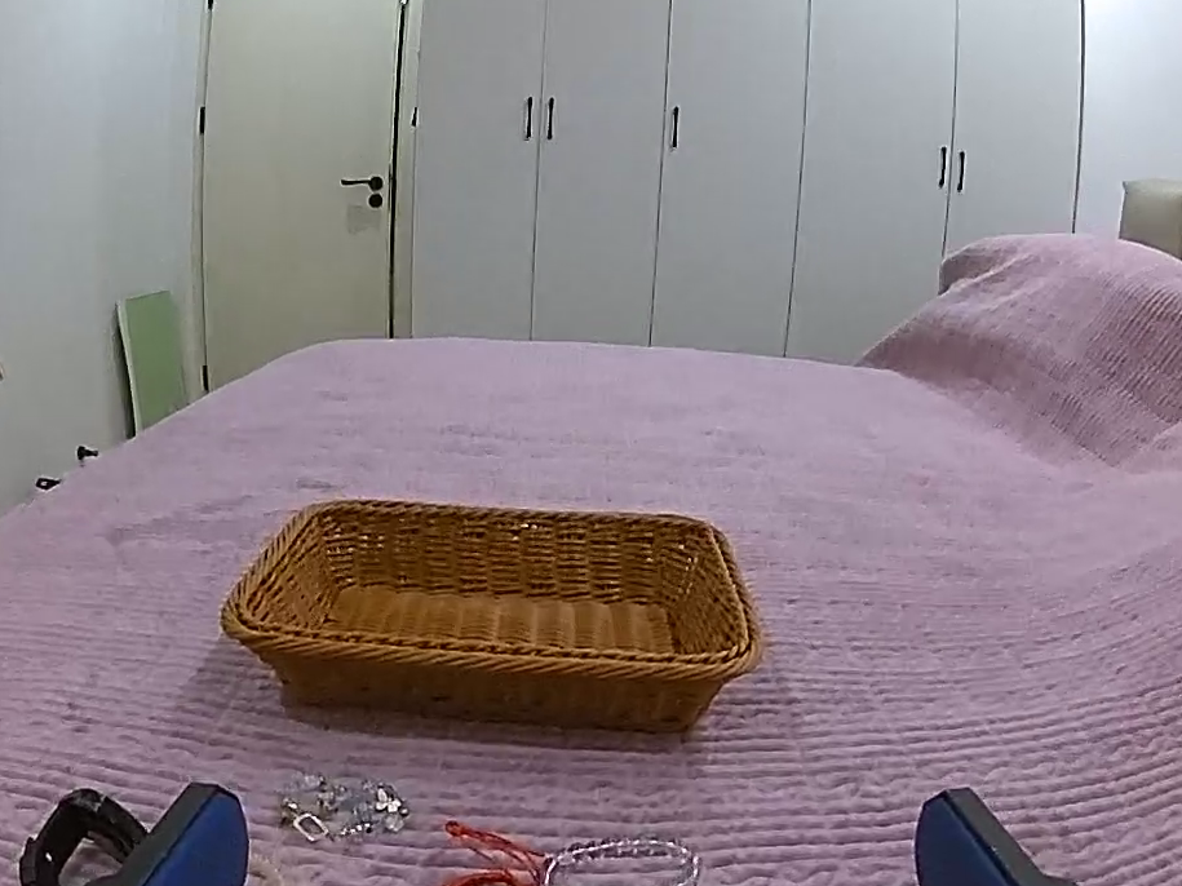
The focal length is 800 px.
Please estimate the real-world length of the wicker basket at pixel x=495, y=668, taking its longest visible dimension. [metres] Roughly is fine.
around 0.29 m
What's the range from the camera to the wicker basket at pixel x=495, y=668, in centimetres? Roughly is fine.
around 38 cm
